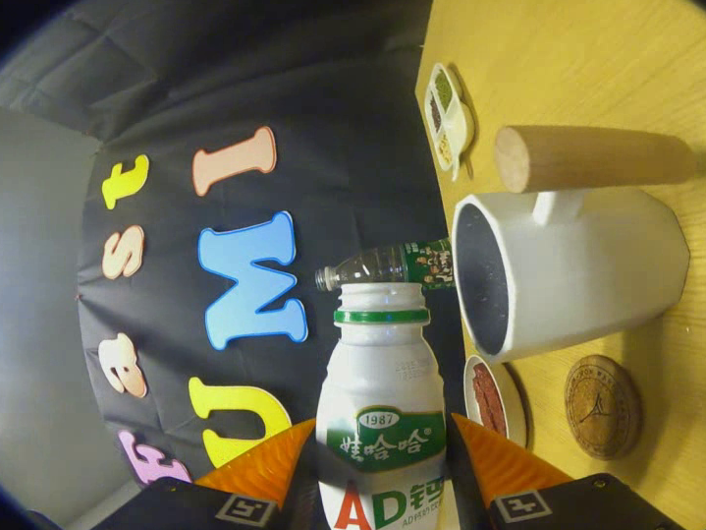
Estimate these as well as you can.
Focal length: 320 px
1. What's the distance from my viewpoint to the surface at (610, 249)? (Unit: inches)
roughly 3.6 in
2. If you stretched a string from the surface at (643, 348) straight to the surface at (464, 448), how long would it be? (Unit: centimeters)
roughly 11.8 cm
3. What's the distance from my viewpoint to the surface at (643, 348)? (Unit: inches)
roughly 4.4 in
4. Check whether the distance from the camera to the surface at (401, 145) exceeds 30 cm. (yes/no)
yes
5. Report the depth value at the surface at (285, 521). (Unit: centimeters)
roughly 5.8 cm
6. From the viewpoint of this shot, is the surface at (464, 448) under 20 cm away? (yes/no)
yes
